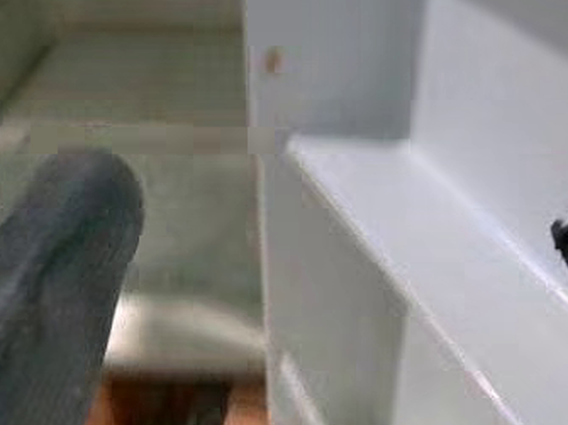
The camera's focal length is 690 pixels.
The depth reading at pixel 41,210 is 79 mm.
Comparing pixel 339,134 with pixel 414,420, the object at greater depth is pixel 414,420.
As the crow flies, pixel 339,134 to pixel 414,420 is 245 mm.
